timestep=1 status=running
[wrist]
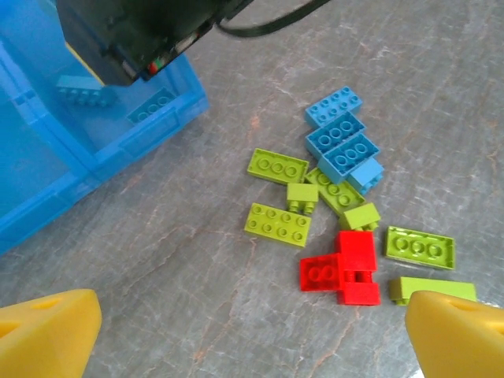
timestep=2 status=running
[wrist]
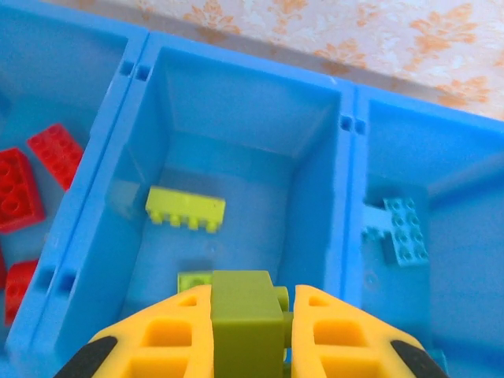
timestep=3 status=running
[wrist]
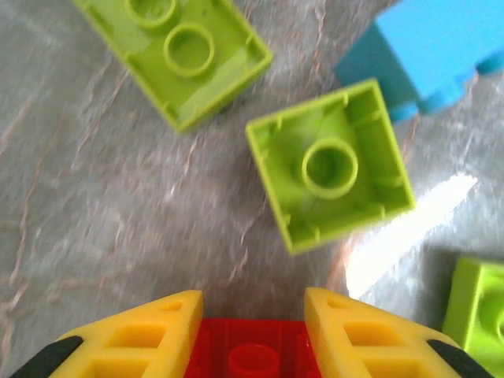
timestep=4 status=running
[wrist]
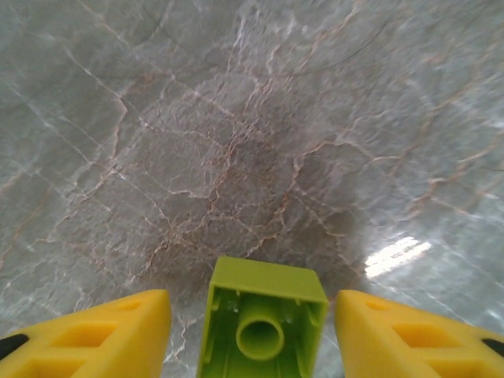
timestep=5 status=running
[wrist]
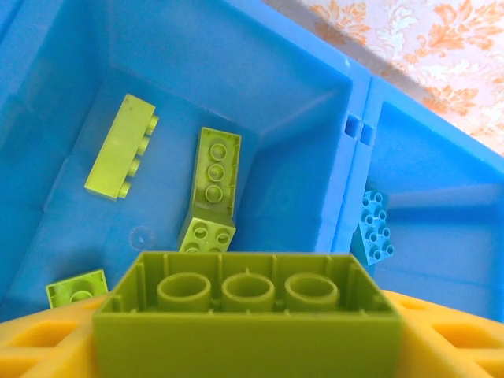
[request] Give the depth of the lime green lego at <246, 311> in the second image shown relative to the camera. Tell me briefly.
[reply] Approximately 7.5 centimetres.
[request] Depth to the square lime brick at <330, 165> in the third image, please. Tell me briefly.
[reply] It's about 8.4 centimetres away.
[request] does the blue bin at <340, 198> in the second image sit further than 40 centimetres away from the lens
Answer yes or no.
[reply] No.
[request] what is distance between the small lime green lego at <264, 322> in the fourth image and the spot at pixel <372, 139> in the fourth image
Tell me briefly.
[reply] Straight line: 6.5 centimetres.
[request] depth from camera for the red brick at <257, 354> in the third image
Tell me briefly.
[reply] Roughly 8.1 centimetres from the viewpoint.
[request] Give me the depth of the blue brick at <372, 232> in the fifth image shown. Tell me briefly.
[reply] Maybe 27.6 centimetres.
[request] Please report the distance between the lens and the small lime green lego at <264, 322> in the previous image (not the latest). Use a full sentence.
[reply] The camera is 9.2 centimetres from the small lime green lego at <264, 322> in the previous image (not the latest).
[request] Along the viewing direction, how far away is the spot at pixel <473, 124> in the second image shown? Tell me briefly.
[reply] I'd estimate 23.3 centimetres.
